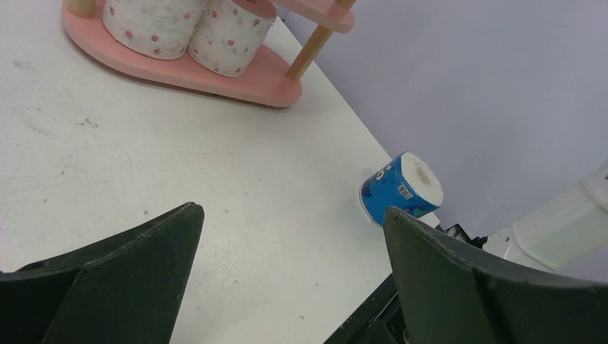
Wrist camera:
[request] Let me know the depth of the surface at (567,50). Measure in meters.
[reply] 0.556
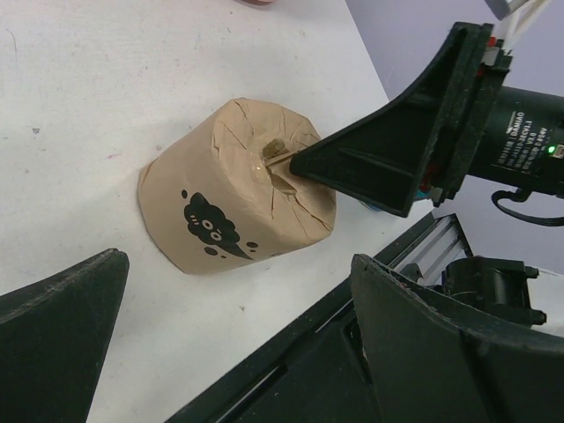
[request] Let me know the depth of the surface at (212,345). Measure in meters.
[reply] 0.301
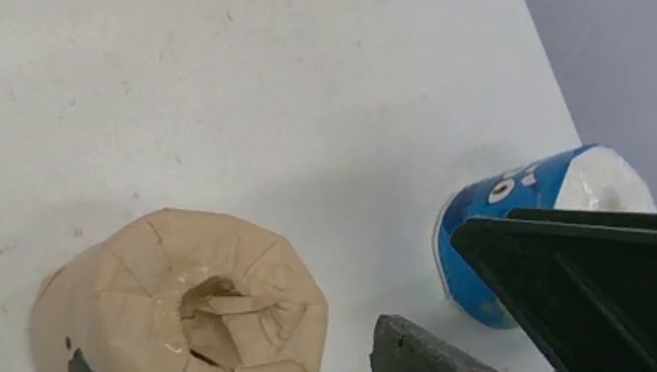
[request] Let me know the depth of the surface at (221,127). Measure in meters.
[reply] 0.456
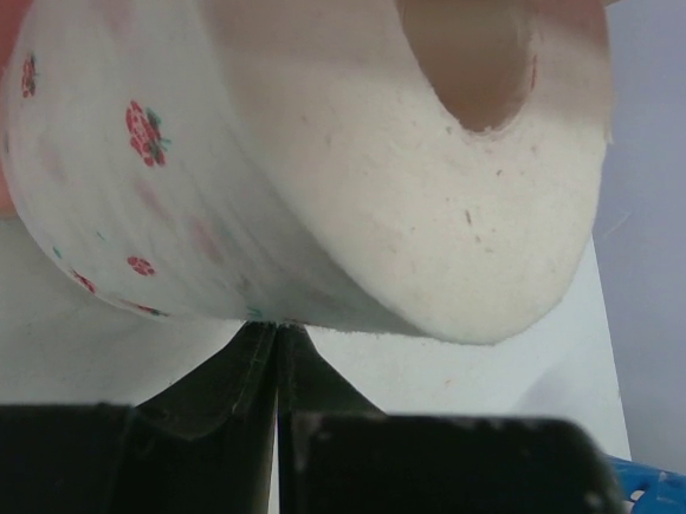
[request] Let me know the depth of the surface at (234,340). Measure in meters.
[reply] 0.112
